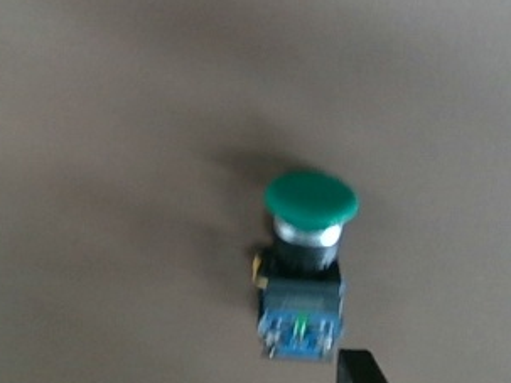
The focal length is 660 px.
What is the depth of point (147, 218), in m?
0.307
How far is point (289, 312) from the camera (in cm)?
28.0
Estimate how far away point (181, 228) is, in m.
0.307
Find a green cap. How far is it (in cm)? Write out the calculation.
Location: (312, 201)
Endpoints: (265, 200), (356, 200)
Apparent span = 356 - 265 = 91 px
Actual span ~ 3.8 cm
Distance from the camera = focal length * actual span / apparent span = 660 * 3.8 / 91 = 27.6 cm
